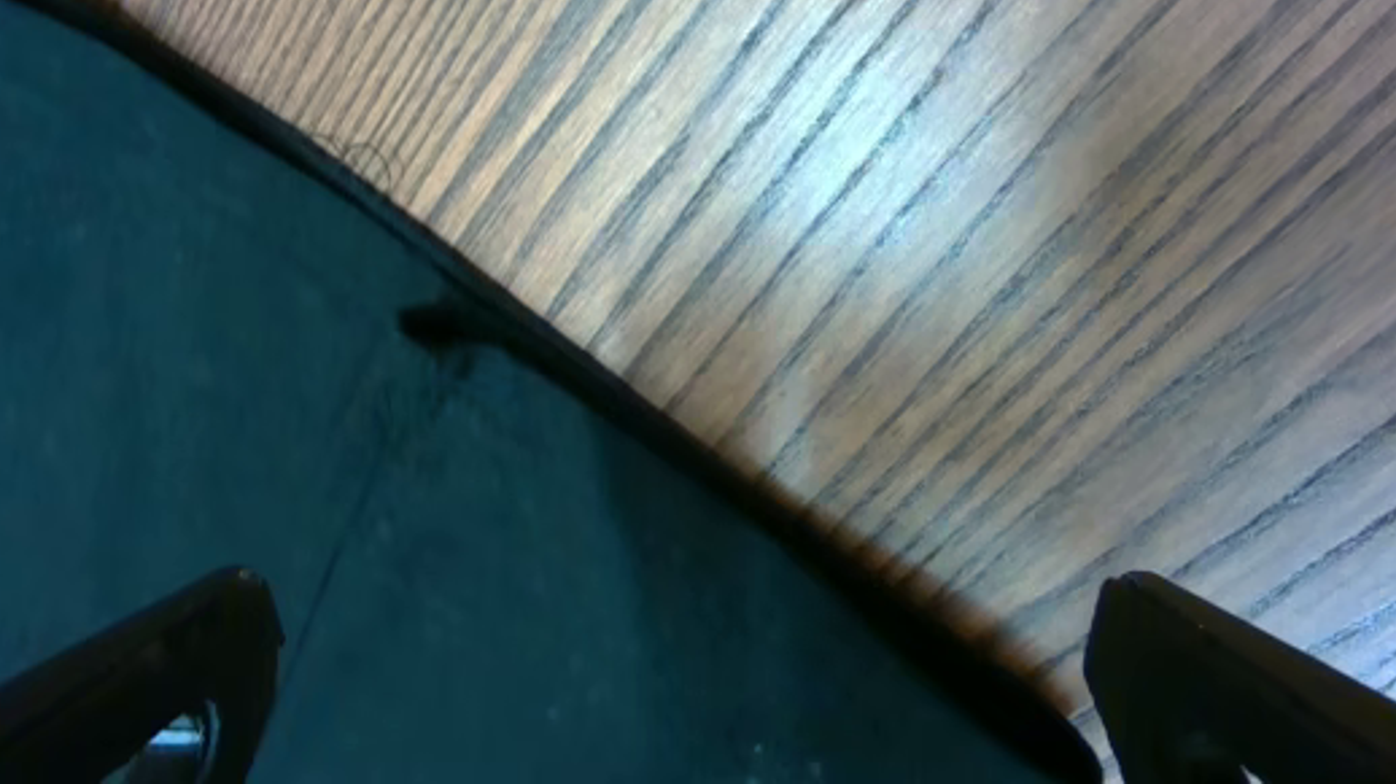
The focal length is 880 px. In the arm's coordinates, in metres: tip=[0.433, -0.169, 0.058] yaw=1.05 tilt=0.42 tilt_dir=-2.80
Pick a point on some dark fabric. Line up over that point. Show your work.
Dark fabric: at (184, 375)
Going straight down, the gripper lands at: (799, 439)
Gap right in the image ~ -0.144 m
Gap up in the image ~ -0.002 m
Image right, in the arm's axes = (cos(yaw), sin(yaw)) = (cos(1.05), sin(1.05)) = (0.498, 0.867)
Image up, in the arm's axes = (-sin(yaw), cos(yaw)) = (-0.867, 0.498)
Move = gap right * image right + gap up * image up = -0.144 * (0.498, 0.867) + (-0.002) * (-0.867, 0.498) = (-0.070, -0.126) m
New position = tip + move = (0.433, -0.169) + (-0.070, -0.126) = (0.363, -0.295) m
Distance to move = sqrt((-0.070)**2 + (-0.126)**2) = 0.144 m
Lined up already (within 0.02 m)? 0.144 >= 0.02, so no
